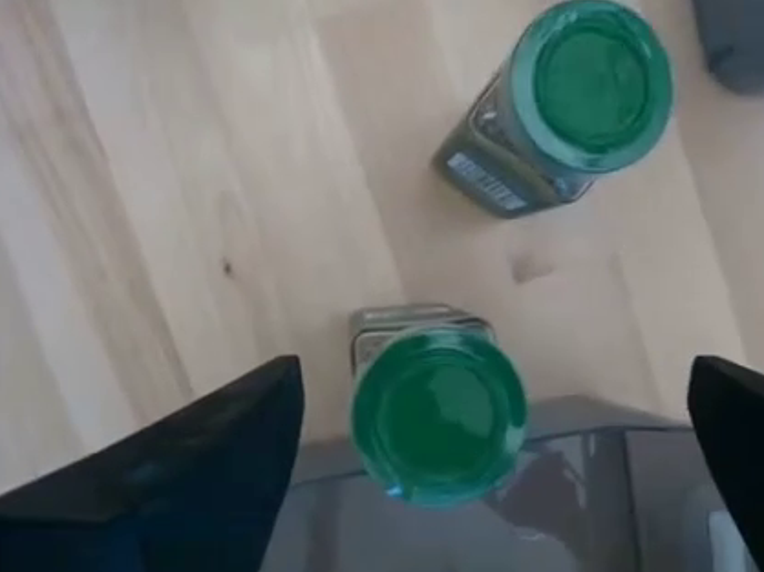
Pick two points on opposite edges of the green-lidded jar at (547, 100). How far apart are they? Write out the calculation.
Physical span: about 4.1 cm
Endpoints: (501, 67), (631, 162)
Span in pixels = sqrt((631 - 501)^2 + (162 - 67)^2) = 161 px
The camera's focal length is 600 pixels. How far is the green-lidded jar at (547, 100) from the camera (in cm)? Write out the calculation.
Distance = focal length * physical span / span in pixels = 600 * 4.1 / 161 = 15.3 cm
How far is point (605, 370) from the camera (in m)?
0.27
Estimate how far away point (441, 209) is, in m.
0.25
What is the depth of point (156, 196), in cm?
23.3
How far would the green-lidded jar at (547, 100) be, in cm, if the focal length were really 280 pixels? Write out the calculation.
Distance = focal length * physical span / span in pixels = 280 * 4.1 / 161 = 7.1 cm
